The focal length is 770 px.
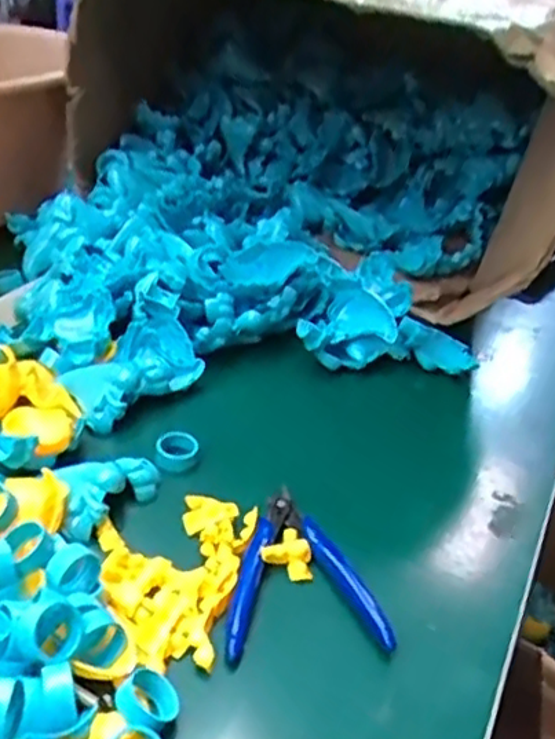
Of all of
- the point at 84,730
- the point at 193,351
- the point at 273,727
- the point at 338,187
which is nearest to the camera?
the point at 84,730

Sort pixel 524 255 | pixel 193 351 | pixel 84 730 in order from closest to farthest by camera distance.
1. pixel 84 730
2. pixel 193 351
3. pixel 524 255

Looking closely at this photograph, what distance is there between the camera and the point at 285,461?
2.007 ft

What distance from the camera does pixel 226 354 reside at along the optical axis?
0.570 meters

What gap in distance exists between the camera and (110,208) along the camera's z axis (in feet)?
2.117

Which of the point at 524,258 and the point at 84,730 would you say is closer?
the point at 84,730

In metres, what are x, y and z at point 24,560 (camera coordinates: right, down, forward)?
(-0.118, 0.089, 0.358)

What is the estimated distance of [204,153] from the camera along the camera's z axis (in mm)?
743

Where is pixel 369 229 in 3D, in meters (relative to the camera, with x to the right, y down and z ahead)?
(0.087, -0.132, 0.723)

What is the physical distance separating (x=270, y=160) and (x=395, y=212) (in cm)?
14.0

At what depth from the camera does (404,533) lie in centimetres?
62.8

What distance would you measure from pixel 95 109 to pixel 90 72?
0.129 feet

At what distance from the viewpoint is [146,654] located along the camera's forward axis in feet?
1.139

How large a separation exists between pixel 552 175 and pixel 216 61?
40.7cm

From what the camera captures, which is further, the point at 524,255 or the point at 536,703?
the point at 524,255

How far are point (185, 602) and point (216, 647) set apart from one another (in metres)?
0.028

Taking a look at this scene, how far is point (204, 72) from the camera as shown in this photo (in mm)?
799

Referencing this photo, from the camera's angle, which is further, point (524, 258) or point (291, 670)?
point (524, 258)

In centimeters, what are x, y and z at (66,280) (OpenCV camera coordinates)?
(-16.2, -6.9, 59.1)

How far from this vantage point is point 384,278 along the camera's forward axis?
624 millimetres

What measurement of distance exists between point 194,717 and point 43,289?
35.6 centimetres

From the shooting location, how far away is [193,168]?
28.92 inches

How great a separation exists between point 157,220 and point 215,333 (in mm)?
144
